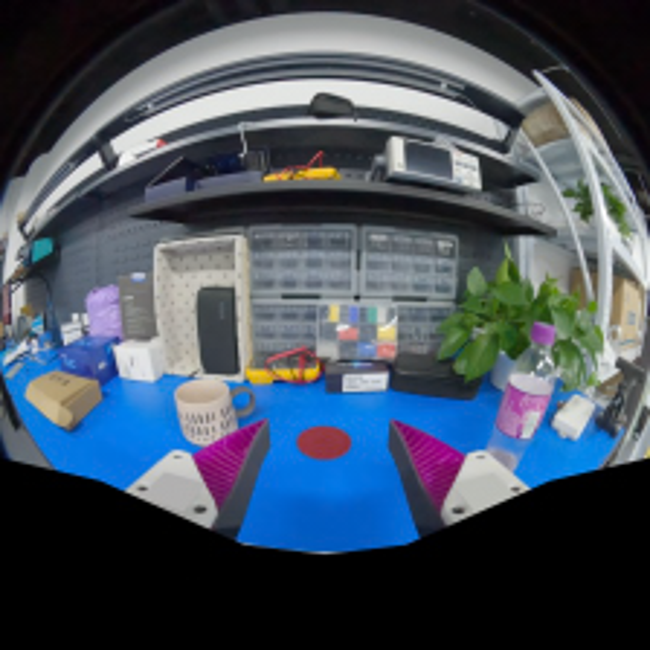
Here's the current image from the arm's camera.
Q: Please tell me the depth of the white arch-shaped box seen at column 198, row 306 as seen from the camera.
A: Approximately 548 mm.
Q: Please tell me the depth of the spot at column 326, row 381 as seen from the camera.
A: Approximately 545 mm.
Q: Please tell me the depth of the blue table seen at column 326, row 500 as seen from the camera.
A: Approximately 263 mm.
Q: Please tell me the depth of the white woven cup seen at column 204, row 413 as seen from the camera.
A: Approximately 324 mm.
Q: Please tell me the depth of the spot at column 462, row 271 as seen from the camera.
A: Approximately 790 mm.
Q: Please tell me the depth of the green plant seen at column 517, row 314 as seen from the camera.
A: Approximately 453 mm.
